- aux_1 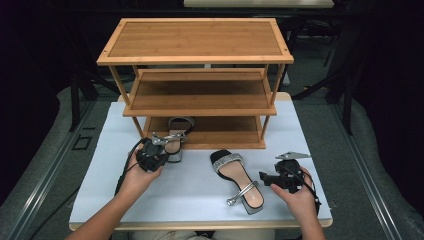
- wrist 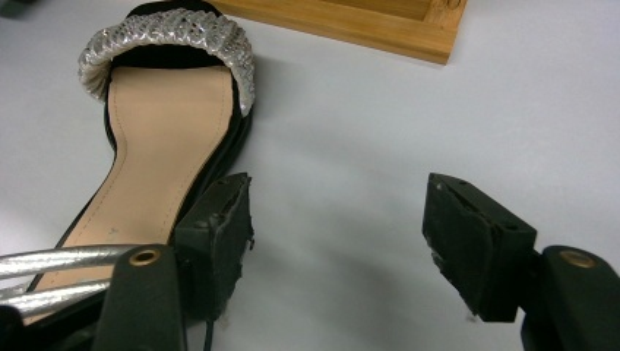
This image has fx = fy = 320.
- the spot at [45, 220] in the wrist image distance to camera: 171 millimetres.
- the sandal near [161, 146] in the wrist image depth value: 157 millimetres.
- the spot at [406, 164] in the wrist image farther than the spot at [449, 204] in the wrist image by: 75 millimetres.
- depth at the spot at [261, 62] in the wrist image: 200 millimetres.
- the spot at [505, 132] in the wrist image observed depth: 163 millimetres.
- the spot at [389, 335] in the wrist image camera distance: 131 millimetres.
